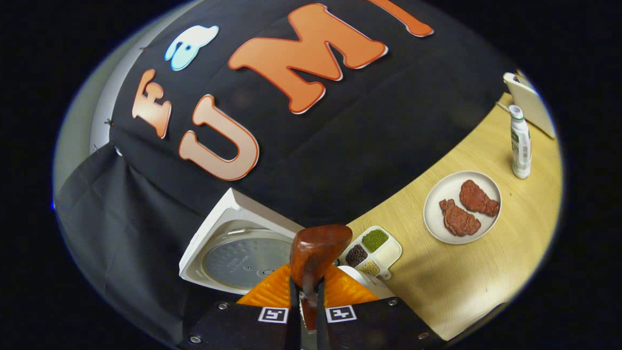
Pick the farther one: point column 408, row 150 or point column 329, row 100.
Point column 408, row 150.
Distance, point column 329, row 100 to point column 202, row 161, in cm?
53.0 cm.
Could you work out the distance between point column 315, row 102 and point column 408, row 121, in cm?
28.5 cm.
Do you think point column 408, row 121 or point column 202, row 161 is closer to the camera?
Point column 408, row 121.
